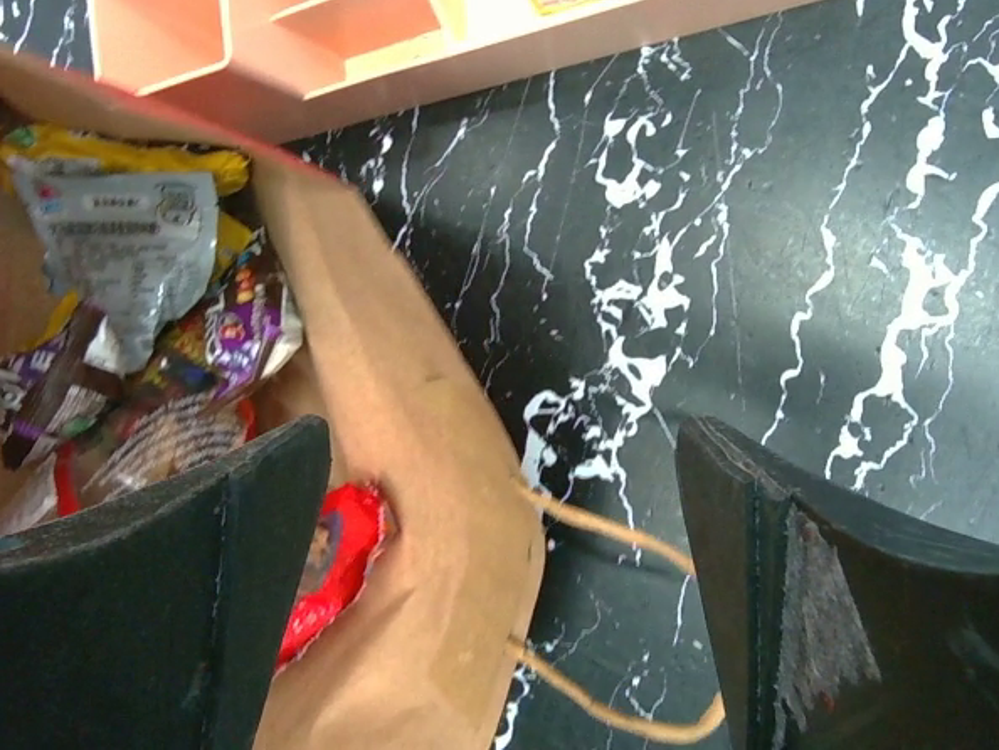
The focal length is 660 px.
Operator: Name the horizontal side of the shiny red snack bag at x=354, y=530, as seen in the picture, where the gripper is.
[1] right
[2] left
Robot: 1
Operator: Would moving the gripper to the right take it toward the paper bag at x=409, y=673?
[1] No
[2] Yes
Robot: 1
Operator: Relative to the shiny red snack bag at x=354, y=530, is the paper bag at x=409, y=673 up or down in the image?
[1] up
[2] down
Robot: 2
